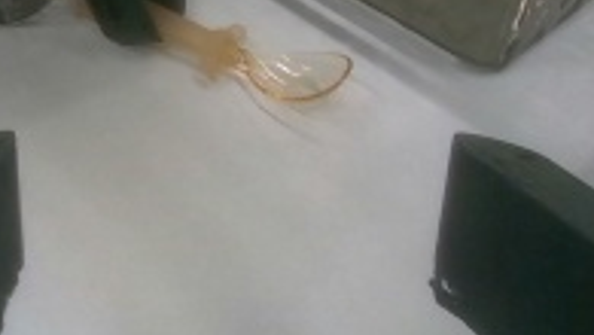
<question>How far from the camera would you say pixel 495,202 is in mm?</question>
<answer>92 mm.</answer>
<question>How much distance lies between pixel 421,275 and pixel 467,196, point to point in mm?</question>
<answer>118 mm.</answer>
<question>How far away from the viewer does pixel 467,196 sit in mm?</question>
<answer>97 mm.</answer>
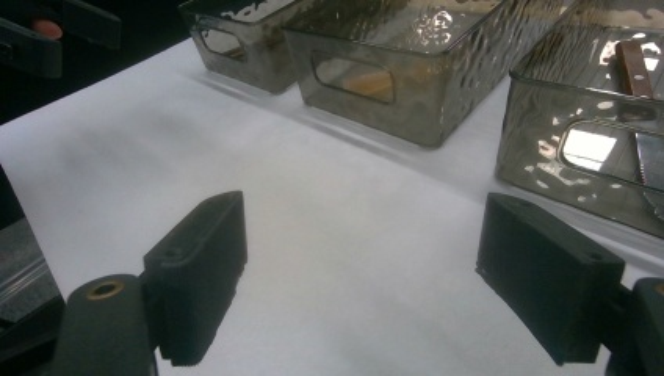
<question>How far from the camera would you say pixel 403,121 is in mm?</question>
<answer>258 mm.</answer>
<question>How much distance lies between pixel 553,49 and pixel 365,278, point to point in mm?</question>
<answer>192 mm.</answer>
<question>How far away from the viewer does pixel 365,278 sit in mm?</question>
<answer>195 mm.</answer>
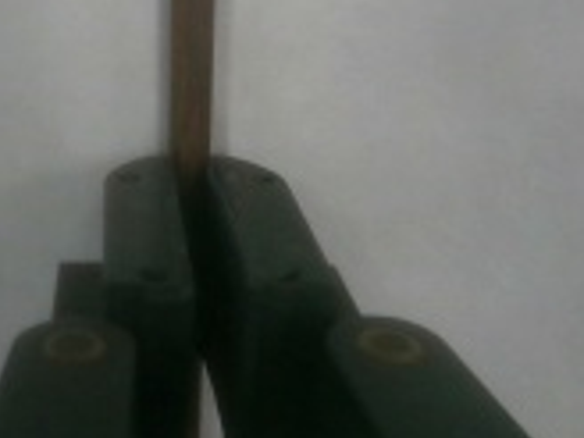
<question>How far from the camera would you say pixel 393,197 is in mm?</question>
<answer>117 mm.</answer>
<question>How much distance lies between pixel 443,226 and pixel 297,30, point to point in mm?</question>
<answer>36 mm.</answer>
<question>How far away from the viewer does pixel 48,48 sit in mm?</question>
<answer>99 mm.</answer>
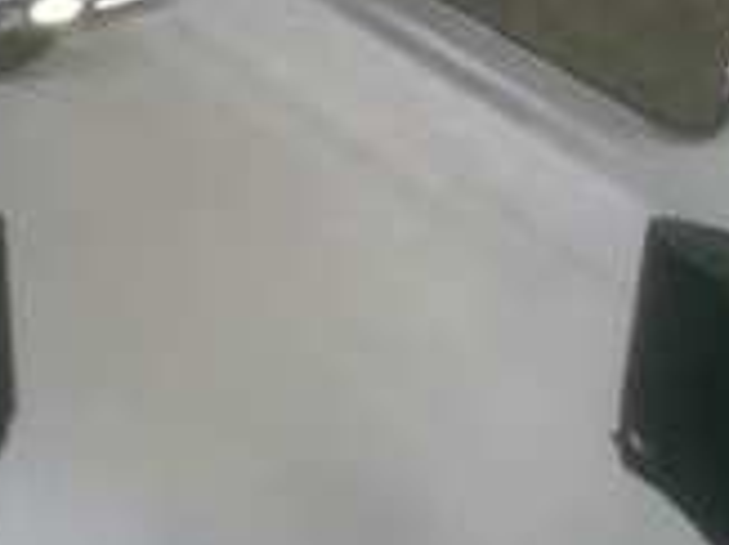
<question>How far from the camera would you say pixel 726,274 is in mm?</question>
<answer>89 mm.</answer>
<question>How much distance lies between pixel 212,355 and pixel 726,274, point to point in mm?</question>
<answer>149 mm.</answer>
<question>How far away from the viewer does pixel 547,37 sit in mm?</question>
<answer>279 mm.</answer>
